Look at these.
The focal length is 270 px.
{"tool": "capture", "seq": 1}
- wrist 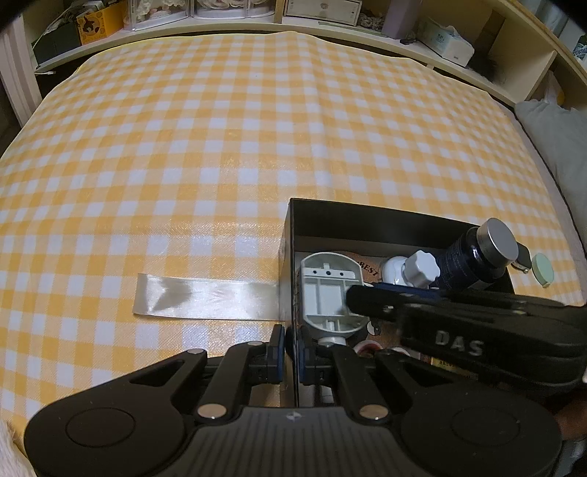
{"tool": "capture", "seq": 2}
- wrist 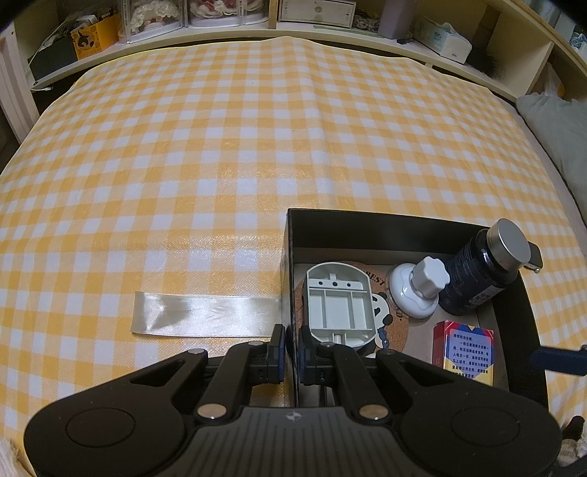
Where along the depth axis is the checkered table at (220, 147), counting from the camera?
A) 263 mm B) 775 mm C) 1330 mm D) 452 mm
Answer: A
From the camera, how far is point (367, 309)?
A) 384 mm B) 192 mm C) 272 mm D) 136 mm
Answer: B
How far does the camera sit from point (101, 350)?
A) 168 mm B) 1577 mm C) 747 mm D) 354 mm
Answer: A
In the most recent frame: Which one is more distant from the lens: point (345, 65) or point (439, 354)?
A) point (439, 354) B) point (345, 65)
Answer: B
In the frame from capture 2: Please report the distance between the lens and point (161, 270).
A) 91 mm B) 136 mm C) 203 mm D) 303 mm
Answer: C
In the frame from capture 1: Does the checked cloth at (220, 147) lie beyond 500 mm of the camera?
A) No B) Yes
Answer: A
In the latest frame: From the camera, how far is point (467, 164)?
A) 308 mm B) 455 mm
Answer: A
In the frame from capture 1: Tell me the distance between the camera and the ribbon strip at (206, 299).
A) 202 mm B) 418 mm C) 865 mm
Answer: A
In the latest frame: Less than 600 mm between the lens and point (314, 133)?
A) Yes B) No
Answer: A
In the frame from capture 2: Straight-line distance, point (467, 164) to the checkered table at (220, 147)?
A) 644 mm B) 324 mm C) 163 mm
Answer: B
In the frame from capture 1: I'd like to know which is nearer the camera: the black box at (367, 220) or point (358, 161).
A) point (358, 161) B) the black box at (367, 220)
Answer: B
